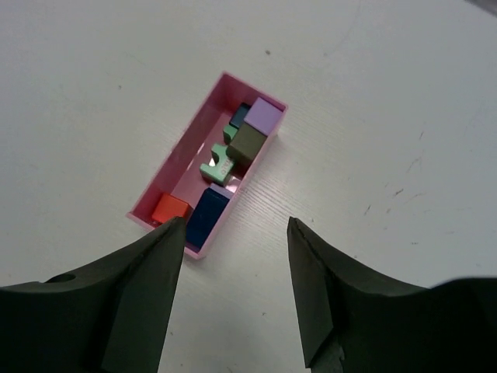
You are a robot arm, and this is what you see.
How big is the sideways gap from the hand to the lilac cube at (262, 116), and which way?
right 19 millimeters
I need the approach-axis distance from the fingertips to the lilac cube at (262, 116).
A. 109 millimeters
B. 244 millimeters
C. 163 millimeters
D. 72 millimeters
C. 163 millimeters
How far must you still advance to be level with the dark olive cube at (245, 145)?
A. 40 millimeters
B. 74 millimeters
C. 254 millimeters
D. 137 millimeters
D. 137 millimeters
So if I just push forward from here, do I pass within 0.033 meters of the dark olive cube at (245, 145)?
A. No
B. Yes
A. No
